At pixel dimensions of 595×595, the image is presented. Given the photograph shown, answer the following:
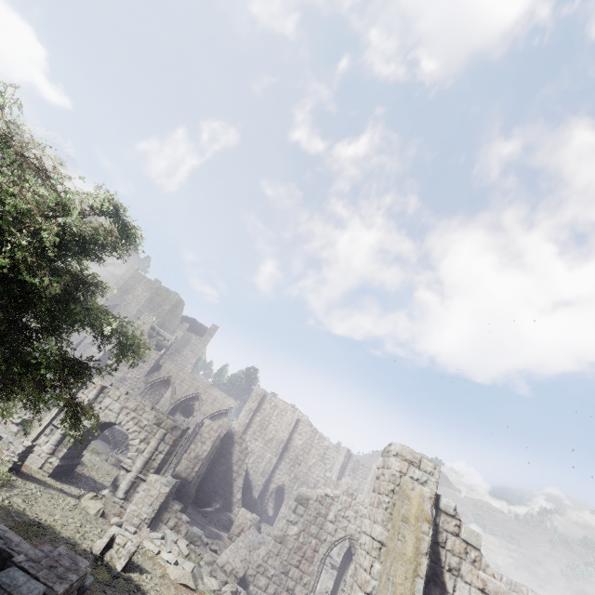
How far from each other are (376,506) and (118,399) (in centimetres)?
1517

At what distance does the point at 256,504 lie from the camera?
27.4m

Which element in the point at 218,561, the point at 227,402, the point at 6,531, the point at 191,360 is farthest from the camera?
the point at 191,360

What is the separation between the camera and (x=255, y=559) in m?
14.9

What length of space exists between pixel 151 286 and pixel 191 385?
1139 inches

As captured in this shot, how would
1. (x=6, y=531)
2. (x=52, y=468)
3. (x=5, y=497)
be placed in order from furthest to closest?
1. (x=52, y=468)
2. (x=5, y=497)
3. (x=6, y=531)

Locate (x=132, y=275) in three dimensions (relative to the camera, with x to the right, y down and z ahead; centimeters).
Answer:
(-3174, -420, 5722)

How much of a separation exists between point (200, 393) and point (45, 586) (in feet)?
104

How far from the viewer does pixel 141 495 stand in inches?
594

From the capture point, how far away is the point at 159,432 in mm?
16625

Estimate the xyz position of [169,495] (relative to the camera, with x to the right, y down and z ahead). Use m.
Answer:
(-6.73, 10.40, 15.66)

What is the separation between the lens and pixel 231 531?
1839 cm

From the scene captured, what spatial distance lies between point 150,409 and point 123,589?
8.64 metres

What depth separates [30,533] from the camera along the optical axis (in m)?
9.87

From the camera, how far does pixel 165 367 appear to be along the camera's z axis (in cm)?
3656

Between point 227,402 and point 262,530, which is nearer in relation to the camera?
point 262,530

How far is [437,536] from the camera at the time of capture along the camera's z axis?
8.20 m

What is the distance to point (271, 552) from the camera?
48.3ft

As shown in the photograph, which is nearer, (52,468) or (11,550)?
(11,550)

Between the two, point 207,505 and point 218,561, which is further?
point 207,505

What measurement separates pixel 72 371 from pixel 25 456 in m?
11.9

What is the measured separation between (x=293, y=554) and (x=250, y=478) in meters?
20.4

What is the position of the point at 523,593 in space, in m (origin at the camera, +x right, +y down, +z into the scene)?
(11.19, 14.64, 14.71)
